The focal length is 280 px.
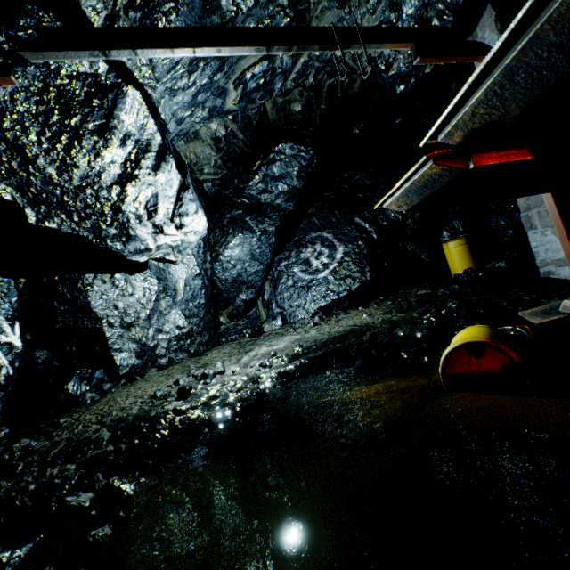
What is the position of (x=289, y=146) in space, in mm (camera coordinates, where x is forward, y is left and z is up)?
(9367, -161, 4552)

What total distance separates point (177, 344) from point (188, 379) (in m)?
2.26

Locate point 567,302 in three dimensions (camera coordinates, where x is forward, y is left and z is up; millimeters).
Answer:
(3402, -3376, -207)

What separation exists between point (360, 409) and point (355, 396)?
36cm

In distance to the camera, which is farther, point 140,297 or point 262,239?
point 262,239

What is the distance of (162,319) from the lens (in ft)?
25.5

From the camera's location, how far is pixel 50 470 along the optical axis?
12.3 feet

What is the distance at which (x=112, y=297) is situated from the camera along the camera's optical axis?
21.9 feet

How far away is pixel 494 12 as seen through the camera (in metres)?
5.22

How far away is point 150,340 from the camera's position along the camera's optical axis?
734 cm

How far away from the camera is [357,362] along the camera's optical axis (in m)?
4.66

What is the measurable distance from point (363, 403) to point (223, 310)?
7.41 metres

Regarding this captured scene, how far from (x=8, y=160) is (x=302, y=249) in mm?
8148

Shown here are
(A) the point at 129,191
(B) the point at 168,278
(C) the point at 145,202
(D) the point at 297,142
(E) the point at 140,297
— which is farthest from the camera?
(D) the point at 297,142

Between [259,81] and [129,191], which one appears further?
[259,81]

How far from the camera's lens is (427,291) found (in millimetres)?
7926

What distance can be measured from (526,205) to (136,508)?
26.5 feet

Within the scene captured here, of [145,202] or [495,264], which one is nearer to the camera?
[145,202]

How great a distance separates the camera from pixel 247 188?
10.0 metres

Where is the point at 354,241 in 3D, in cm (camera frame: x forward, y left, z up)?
(955, -231, 145)

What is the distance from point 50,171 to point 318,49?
129 inches

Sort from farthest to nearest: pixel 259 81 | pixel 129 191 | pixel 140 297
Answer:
1. pixel 140 297
2. pixel 259 81
3. pixel 129 191

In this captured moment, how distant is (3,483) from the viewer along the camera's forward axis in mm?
3572
